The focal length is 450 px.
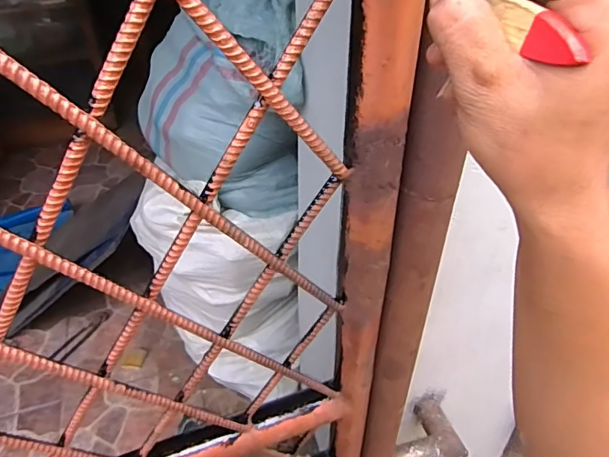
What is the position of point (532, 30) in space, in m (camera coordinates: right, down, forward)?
(0.085, -0.074, 0.166)

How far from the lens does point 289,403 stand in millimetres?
564

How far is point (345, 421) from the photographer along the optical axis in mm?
612

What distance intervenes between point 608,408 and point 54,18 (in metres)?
2.412

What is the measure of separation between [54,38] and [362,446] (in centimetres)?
219.2

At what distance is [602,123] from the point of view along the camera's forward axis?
0.170 meters

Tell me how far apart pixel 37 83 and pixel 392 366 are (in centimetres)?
47.2

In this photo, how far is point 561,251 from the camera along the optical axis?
0.198 meters

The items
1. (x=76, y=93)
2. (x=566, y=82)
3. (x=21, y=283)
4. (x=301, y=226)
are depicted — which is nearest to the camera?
(x=566, y=82)

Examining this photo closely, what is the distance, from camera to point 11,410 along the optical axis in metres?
1.235

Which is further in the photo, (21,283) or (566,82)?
(21,283)

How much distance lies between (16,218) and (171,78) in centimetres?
111.6

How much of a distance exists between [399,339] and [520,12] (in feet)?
1.336

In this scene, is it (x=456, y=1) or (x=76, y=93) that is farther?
(x=76, y=93)

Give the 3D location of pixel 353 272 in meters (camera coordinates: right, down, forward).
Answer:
(0.046, 0.041, 0.430)

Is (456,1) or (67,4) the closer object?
(456,1)

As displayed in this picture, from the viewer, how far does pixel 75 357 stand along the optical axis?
1.374 m

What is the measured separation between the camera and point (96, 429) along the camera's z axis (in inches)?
48.21

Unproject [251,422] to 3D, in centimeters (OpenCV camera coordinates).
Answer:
(-6.4, 22.5, 54.1)

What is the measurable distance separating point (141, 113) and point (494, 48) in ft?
3.062

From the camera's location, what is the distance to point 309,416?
56.4 centimetres

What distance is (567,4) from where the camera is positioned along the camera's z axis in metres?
0.161

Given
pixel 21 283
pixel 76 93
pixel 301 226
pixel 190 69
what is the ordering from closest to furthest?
pixel 21 283
pixel 301 226
pixel 190 69
pixel 76 93
